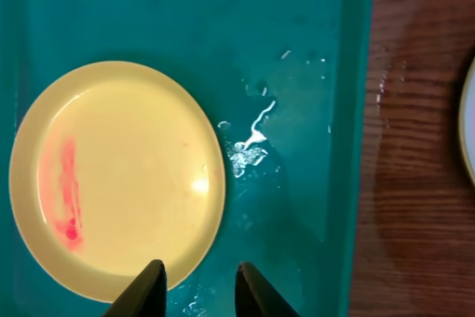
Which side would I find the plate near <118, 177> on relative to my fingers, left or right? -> left
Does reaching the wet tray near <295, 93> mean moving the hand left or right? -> right
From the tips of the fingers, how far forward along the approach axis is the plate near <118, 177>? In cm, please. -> 15.0
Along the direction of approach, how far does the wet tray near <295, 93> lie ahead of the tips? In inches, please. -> 5.7
